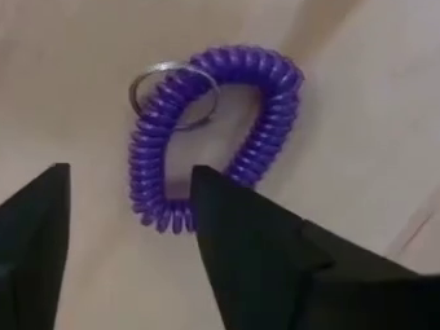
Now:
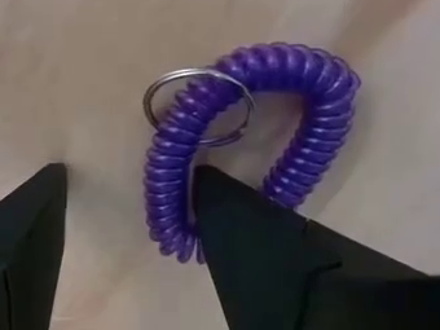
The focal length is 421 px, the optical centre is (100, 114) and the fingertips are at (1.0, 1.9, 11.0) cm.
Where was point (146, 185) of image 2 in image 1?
[131, 164]
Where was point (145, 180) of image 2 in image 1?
[130, 159]
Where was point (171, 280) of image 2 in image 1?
[149, 247]
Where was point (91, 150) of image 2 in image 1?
[81, 134]
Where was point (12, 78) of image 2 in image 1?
[17, 71]
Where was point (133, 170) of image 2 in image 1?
[117, 150]
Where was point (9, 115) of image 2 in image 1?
[13, 104]
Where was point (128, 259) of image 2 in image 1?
[113, 228]
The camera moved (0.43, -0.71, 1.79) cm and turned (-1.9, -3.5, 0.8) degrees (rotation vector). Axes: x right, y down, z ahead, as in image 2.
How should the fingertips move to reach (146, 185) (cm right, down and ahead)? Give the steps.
Match in image 1: (131, 164)
Lens distortion: small
Without the rotation = (131, 164) rotated by (1.9, 3.5, -0.8) degrees = (157, 150)
Disparity in y = 150 − 185 = -35 px
Pixels from centre = 150 − 114 = 36 px
Depth = (focal length × move down − pixels from centre × move ahead) ÷ disparity = (421 × (-0.71) − 36 × 1.79) ÷ (-35) = (-298.91 − 64.44) ÷ (-35) = -363.35 ÷ (-35) = 10.4 cm
Right of the camera = (x − centre x) × depth ÷ focal length = (146 − 100) × 10.4 ÷ 421 = 1.1 cm
Down from the camera = (y − centre y) × depth ÷ focal length = (185 − 114) × 10.4 ÷ 421 = 1.8 cm
Offset = (right, down, depth) − fingertips = (1.1, 1.8, 10.4) − (1.0, 1.9, 11.0) = (0.1, -0.1, -0.6) cm
Would closing now pinch that exact spot? yes
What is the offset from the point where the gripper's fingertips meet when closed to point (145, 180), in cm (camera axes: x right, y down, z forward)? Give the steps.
Match in image 1: (130, 159)
Lens distortion: small
Without the rotation = (130, 159) rotated by (1.9, 3.5, -0.8) degrees = (156, 145)
Disparity in y = 145 − 180 = -35 px
Pixels from centre = 145 − 114 = 31 px
Depth = (focal length × move down − pixels from centre × move ahead) ÷ disparity = (421 × (-0.71) − 31 × 1.79) ÷ (-35) = (-298.91 − 55.49) ÷ (-35) = -354.4 ÷ (-35) = 10.1 cm
Right of the camera = (x − centre x) × depth ÷ focal length = (145 − 100) × 10.1 ÷ 421 = 1.1 cm
Down from the camera = (y − centre y) × depth ÷ focal length = (180 − 114) × 10.1 ÷ 421 = 1.6 cm
Offset = (right, down, depth) − fingertips = (1.1, 1.6, 10.1) − (1.0, 1.9, 11.0) = (0.1, -0.3, -0.9) cm
Would closing now pinch that exact spot? yes
